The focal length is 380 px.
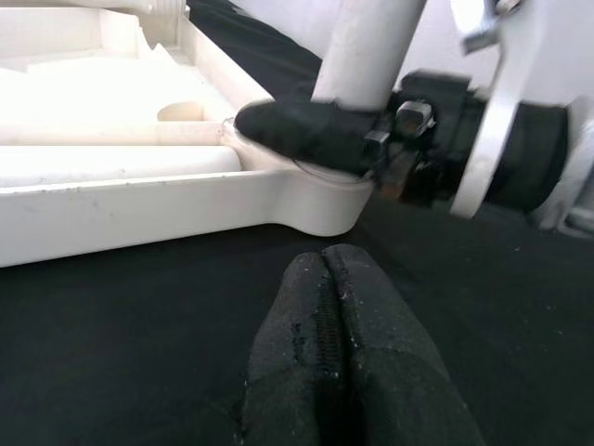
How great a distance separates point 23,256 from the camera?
0.540ft

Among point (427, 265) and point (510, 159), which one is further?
point (427, 265)

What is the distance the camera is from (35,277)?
0.539 feet

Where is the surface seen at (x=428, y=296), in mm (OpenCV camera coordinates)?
(72, 41, 217)

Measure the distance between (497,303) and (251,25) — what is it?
0.594 meters

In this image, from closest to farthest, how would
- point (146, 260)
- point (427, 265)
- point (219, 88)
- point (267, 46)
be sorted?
1. point (146, 260)
2. point (427, 265)
3. point (219, 88)
4. point (267, 46)

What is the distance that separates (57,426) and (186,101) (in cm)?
19.1

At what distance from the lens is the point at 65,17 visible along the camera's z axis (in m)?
0.336

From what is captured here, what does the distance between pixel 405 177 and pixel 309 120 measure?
5.0 centimetres

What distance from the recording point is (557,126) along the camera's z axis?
0.150 metres

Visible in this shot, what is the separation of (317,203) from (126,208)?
9.7cm

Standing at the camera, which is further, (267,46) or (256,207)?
(267,46)

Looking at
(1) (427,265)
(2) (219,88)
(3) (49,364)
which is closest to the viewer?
(3) (49,364)

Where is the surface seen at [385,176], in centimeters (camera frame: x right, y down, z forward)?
(3.8, -2.1, 17.2)

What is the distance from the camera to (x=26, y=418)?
125 mm

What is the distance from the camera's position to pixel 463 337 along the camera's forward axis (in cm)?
19.9

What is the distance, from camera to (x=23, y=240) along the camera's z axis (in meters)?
0.160

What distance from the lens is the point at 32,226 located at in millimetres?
157

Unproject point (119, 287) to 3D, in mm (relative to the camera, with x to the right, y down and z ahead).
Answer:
(-80, 28, 170)

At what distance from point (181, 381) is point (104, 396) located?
26 millimetres

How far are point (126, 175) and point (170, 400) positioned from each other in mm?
107

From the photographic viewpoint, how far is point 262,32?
2.022ft

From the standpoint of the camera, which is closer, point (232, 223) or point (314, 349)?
point (314, 349)
